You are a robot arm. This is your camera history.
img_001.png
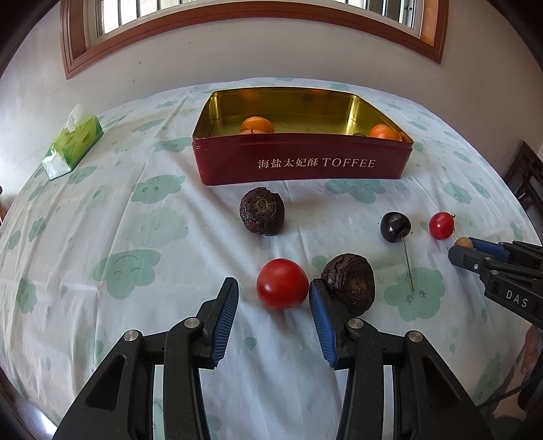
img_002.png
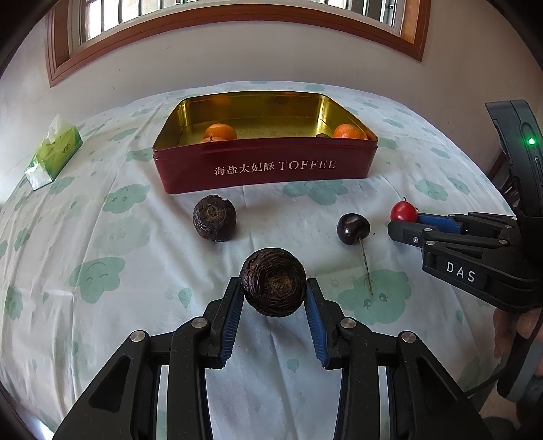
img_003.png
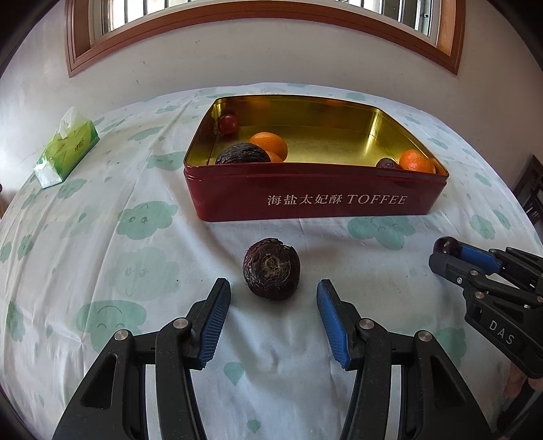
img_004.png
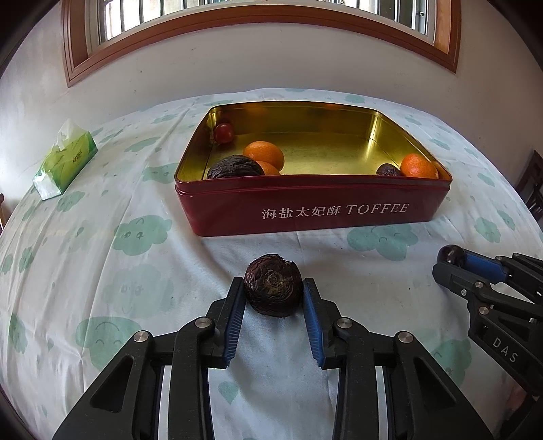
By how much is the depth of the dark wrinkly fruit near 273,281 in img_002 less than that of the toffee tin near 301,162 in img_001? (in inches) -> 3.2 inches
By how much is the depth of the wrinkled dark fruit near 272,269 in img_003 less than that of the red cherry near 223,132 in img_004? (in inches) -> 4.8 inches
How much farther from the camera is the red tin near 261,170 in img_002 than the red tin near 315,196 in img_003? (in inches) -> 1.8 inches
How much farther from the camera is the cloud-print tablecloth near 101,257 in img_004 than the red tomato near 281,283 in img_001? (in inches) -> 1.2 inches
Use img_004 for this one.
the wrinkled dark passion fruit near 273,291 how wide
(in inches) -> 1.3 inches
